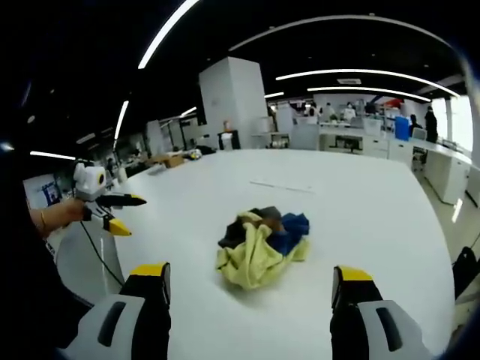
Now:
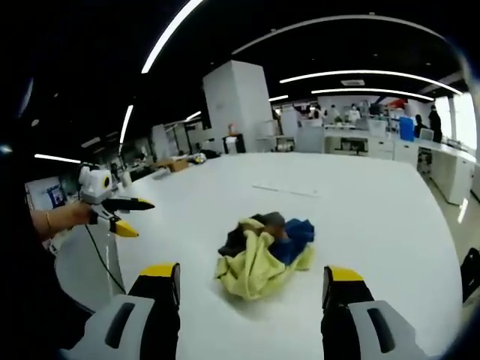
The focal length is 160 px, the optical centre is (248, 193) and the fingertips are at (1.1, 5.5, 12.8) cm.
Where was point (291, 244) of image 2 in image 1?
[287, 236]
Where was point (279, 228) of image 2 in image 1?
[276, 221]
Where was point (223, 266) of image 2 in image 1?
[223, 257]
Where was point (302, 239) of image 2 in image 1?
[298, 232]
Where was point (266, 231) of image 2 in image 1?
[264, 223]
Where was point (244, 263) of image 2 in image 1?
[244, 254]
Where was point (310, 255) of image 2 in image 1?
[305, 247]
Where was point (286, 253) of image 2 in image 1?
[283, 244]
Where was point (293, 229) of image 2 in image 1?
[289, 223]
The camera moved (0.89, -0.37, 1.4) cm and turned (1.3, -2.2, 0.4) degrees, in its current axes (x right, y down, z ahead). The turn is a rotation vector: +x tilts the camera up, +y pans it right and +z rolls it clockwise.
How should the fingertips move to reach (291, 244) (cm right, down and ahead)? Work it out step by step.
Same point in image 1: (287, 236)
Lens distortion: small
Without the rotation = (287, 236) rotated by (-1.3, 2.2, -0.4) degrees = (294, 240)
Shift in y = 240 − 244 = -4 px, too small to triangulate
Depth by eye ≈ 25.8 cm
Right of the camera ≈ 7.4 cm
Down from the camera ≈ 8.9 cm
Offset = (right, down, depth) − fingertips = (7.4, 8.9, 25.8) − (1.1, 5.5, 12.8) = (6.3, 3.4, 13.0) cm
Between the fingers? no
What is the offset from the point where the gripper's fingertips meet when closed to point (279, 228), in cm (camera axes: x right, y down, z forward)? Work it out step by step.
Same point in image 1: (276, 221)
Lens distortion: small
Without the rotation = (276, 221) rotated by (-1.3, 2.2, -0.4) degrees = (283, 225)
Shift in x = 283 − 279 = 4 px, too small to triangulate
Depth by eye ≈ 26.4 cm
Right of the camera ≈ 5.3 cm
Down from the camera ≈ 6.0 cm
Offset = (right, down, depth) − fingertips = (5.3, 6.0, 26.4) − (1.1, 5.5, 12.8) = (4.2, 0.5, 13.6) cm
Between the fingers? no
